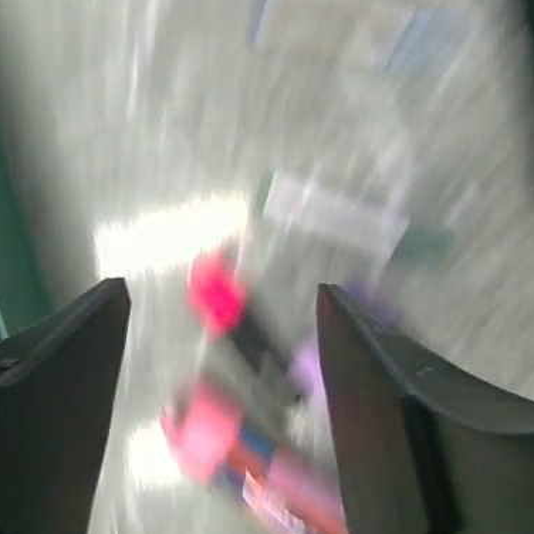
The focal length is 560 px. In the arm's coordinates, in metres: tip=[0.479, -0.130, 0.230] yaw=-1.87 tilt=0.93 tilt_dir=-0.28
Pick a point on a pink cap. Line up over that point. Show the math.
Pink cap: pixel (199, 426)
Going straight down, the gripper lands at: (247, 271)
Offset right in the image ≈ -0.027 m
Offset up in the image ≈ -0.092 m
Image right, in the arm's axes = (cos(yaw), sin(yaw)) = (cos(-1.87), sin(-1.87)) = (-0.295, -0.956)
Image up, in the arm's axes = (-sin(yaw), cos(yaw)) = (0.956, -0.295)
Move = offset right * image right + offset up * image up = -0.027 * (-0.295, -0.956) + (-0.092) * (0.956, -0.295) = (-0.080, 0.053) m
New position = tip + move = (0.479, -0.130) + (-0.080, 0.053) = (0.399, -0.077) m
Length of the move = sqrt((-0.080)^2 + 0.053^2) = 0.096 m
Lined up to begin with (within 0.02 m)? 0.096 >= 0.02, so no
